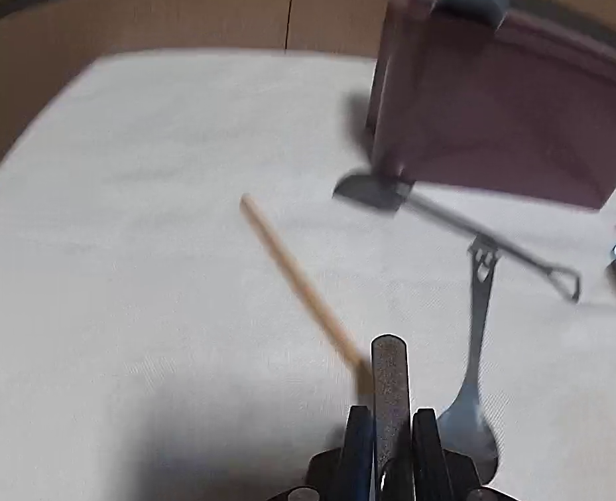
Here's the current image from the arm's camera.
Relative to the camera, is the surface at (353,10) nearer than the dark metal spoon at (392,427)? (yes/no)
No.
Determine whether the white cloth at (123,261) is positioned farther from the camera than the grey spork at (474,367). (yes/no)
Yes.
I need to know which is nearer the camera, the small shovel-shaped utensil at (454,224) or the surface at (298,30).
The small shovel-shaped utensil at (454,224).
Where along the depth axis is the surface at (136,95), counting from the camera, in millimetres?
311 millimetres.
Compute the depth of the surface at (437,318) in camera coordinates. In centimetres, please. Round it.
17 centimetres.
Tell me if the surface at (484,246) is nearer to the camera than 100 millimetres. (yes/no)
No.
